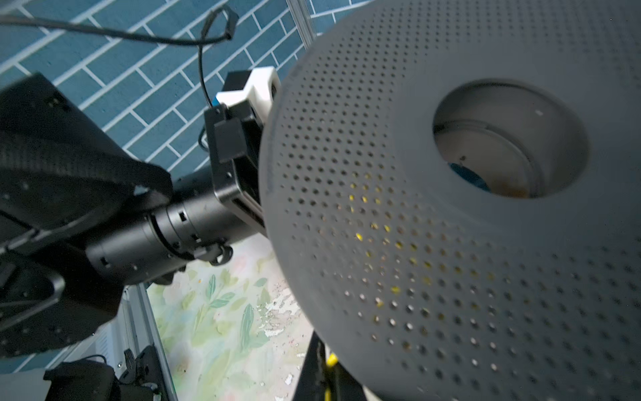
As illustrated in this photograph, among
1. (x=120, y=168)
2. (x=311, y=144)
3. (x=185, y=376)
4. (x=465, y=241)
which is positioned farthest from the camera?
(x=185, y=376)

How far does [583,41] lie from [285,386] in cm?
38.7

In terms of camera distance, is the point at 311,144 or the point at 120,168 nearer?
the point at 311,144

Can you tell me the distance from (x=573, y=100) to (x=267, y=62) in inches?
26.09

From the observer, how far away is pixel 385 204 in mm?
75

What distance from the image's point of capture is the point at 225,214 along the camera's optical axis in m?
0.14

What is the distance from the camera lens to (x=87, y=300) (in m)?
0.14

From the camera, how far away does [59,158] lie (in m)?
0.10

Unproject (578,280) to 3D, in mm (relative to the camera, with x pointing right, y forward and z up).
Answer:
(71, 64, -18)

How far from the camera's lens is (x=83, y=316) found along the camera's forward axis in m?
0.14

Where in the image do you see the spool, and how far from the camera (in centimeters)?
(451,243), 6.8 centimeters

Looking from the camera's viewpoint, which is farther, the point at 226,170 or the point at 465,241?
the point at 226,170

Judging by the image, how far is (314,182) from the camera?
0.265ft

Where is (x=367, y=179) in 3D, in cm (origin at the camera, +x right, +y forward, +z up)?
(1.5, 8.0, 1.0)

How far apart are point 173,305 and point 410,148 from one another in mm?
553

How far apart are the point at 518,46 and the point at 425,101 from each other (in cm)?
4.8

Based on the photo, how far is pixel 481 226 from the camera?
0.07m

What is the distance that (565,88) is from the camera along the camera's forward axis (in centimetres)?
8.6
